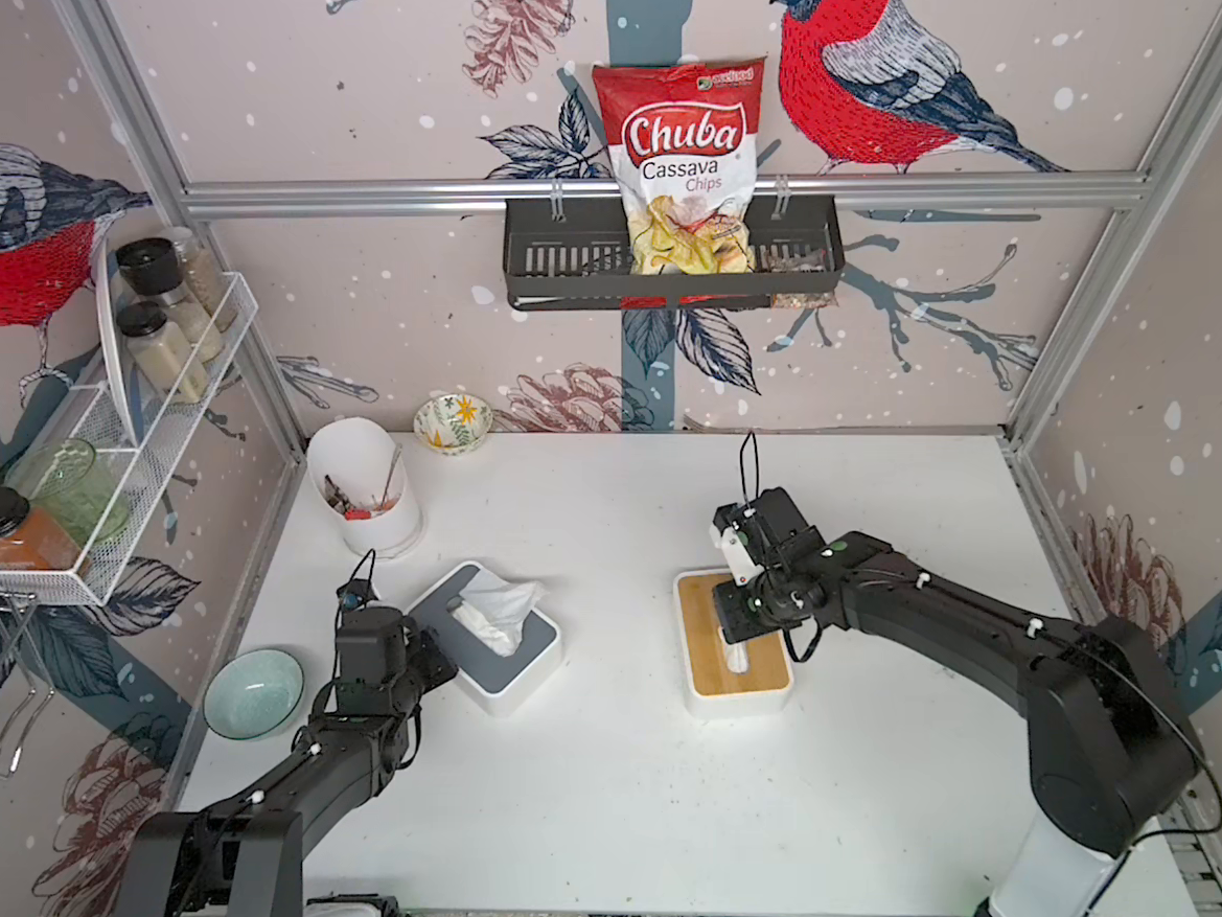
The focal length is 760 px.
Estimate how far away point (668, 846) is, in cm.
83.0
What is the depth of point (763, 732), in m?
0.906
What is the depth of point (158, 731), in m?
0.915
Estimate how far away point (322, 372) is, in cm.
118.1
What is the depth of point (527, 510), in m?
1.125
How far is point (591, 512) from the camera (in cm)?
112.2
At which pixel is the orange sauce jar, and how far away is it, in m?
(16, 535), 0.605 m
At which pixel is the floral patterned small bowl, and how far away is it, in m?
(448, 423), 1.227 m
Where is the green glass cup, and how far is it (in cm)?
(73, 489), 66.3 cm
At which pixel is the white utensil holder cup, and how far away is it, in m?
(358, 465), 1.009 m
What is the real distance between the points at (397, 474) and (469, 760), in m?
0.381
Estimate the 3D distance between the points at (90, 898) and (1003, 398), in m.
1.390
